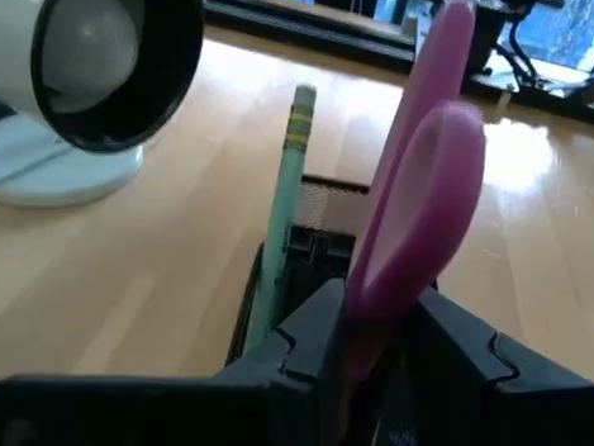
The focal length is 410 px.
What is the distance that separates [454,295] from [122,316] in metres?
0.200

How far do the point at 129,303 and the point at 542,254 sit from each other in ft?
0.956

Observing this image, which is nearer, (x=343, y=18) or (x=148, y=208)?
(x=148, y=208)

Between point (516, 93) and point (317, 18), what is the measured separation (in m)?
0.273

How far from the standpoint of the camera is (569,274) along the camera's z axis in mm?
290

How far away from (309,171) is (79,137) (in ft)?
0.558

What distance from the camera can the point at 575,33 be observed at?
2.685m

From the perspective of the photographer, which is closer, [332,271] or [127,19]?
[332,271]

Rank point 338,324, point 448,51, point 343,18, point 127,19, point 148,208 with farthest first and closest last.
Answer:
point 343,18
point 148,208
point 127,19
point 448,51
point 338,324

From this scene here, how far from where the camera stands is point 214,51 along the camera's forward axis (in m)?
0.471

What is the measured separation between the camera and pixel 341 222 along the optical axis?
0.923 ft

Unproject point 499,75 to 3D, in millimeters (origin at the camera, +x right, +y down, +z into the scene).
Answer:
(248, -181, 481)

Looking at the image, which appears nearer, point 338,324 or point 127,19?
point 338,324

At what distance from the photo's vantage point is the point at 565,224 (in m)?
0.330

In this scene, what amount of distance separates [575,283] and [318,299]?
11.09 inches

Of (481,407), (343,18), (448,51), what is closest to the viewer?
(481,407)

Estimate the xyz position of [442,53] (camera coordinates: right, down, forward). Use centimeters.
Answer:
(3.7, -4.3, 10.1)

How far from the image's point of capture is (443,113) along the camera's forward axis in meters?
0.074

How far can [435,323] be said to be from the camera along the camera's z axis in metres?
0.075

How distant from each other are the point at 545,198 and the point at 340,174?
0.191 metres

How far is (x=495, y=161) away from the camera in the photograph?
0.387m

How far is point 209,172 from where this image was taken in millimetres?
319

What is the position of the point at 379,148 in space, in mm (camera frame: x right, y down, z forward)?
(76, -68, 373)
